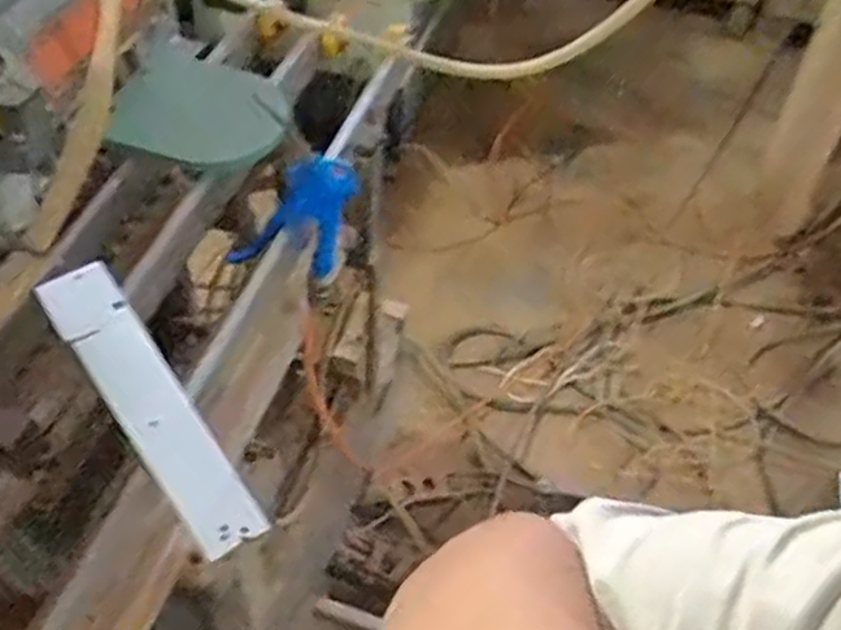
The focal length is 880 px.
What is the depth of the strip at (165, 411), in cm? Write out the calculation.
Opposite edges: (64, 273), (239, 546)
Actual size ≈ 23.8 cm
Size in pixels = √((239 − 64)² + (546 − 273)²) = 324 px
Distance from the camera = focal length × actual size / size in pixels = 880 × 23.8 / 324 = 64.6 cm
